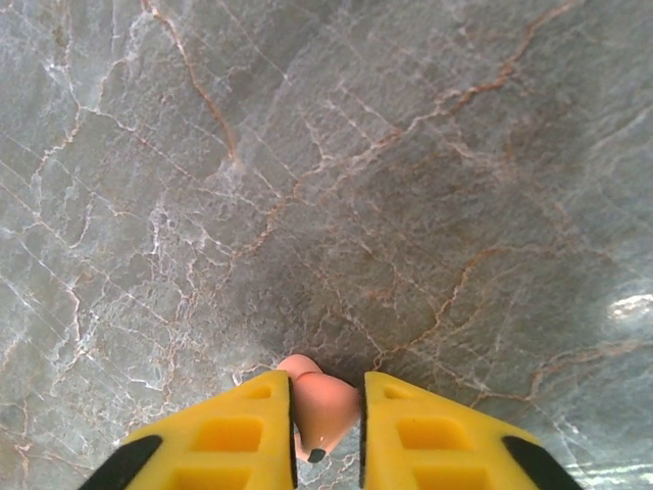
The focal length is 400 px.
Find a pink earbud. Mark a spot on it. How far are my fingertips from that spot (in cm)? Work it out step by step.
Where the fingertips would meet: at (332, 391), depth: about 9.3 cm
Pink earbud: at (324, 401), depth: about 8.8 cm
Ahead = object depth - fingertip depth = 8.8 - 9.3 = -0.5 cm
Right of the fingertips: about -0.2 cm
Down from the fingertips: about 0.0 cm
Total distance = sqrt(ahead^2 + right^2 + down^2) = sqrt((-0.5)^2 + (-0.2)^2 + 0.0^2) = 0.5 cm
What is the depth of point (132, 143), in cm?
9.4
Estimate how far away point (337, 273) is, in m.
0.088
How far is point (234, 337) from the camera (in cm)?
10.5
